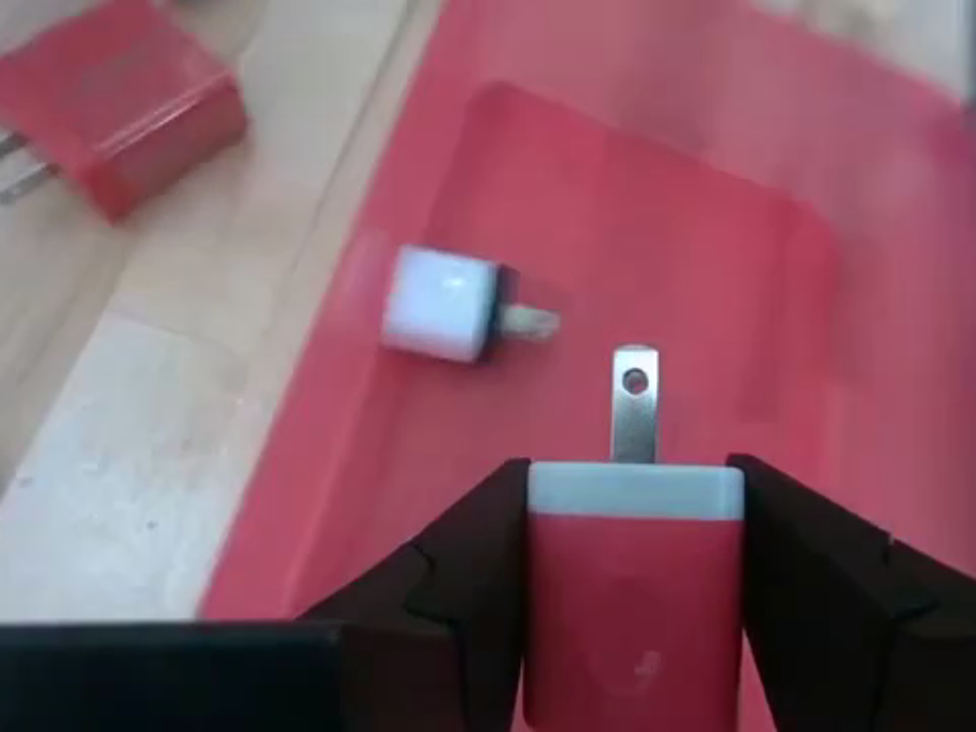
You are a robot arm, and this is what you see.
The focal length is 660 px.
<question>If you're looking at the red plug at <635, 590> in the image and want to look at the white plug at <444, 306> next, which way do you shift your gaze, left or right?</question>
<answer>left</answer>
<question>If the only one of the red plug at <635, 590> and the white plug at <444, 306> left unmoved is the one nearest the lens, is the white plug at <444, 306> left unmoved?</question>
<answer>no</answer>
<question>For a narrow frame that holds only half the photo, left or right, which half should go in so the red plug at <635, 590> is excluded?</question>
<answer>left</answer>
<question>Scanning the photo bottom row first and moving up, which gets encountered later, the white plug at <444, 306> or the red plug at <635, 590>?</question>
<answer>the white plug</answer>
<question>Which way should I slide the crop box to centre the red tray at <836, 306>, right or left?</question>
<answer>right</answer>
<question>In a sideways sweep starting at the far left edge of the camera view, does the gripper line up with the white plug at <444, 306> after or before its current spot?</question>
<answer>before</answer>
